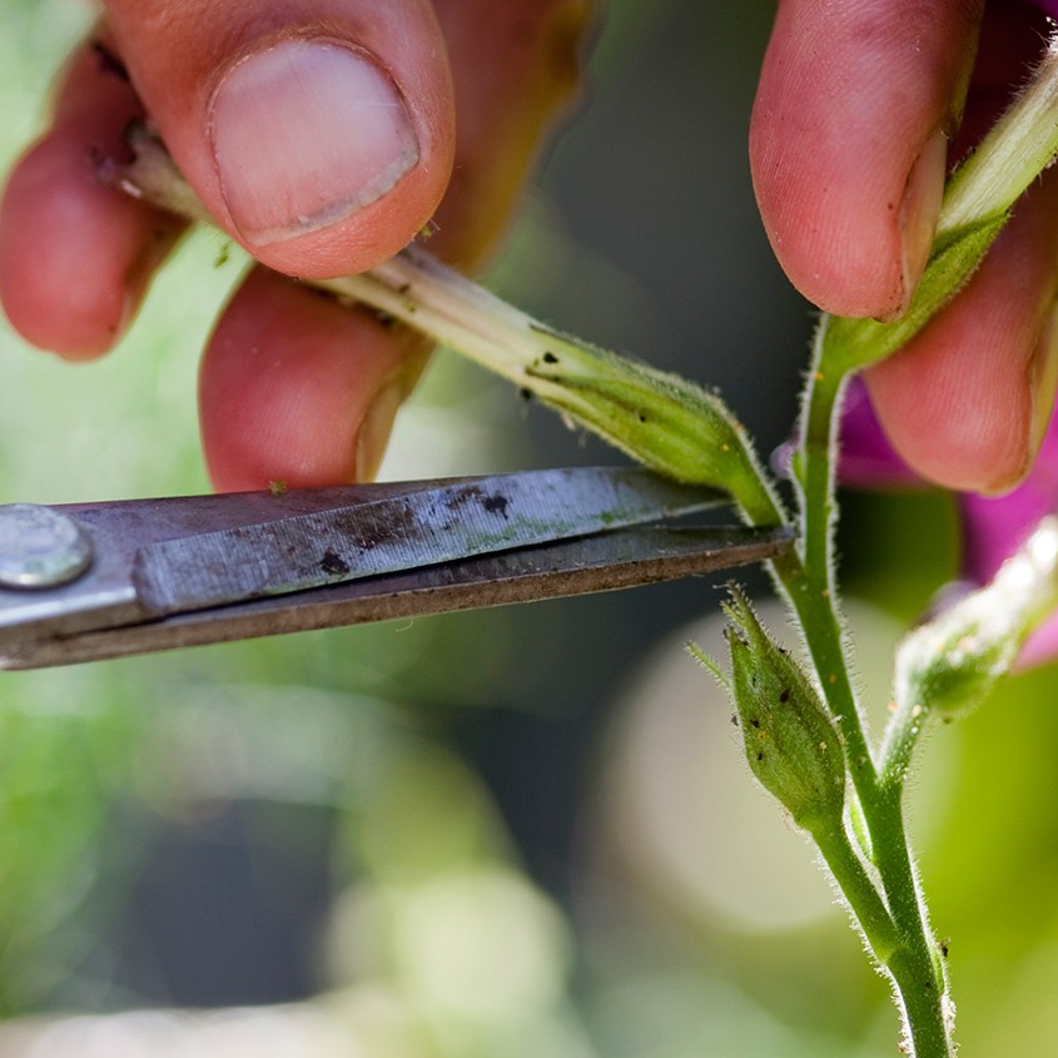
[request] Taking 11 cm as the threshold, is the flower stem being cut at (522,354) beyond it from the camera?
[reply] yes
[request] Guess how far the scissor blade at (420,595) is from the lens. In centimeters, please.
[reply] 18.9 cm
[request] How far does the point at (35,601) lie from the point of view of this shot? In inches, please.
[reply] 7.1 in
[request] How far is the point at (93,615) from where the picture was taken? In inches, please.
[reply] 7.2 in
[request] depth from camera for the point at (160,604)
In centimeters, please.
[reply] 18.4 cm
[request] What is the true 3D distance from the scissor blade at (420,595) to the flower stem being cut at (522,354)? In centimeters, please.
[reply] 2.4 cm
